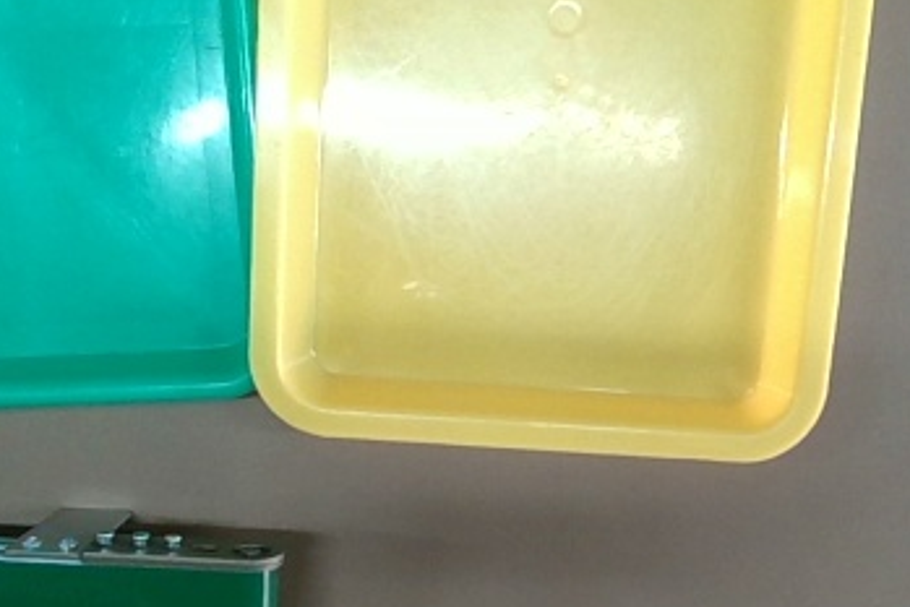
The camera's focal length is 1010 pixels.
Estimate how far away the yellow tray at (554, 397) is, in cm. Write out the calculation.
Actual span ≈ 26.4 cm
Edge pixels: (260, 99), (859, 112)
Span in the image = √((859 - 260)² + (112 - 99)²) = 599 px
Depth = focal length × actual span / span in the image = 1010 × 26.4 / 599 = 44.5 cm
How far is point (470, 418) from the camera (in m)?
0.465
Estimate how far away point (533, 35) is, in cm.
46.1
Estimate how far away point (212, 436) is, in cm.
48.9
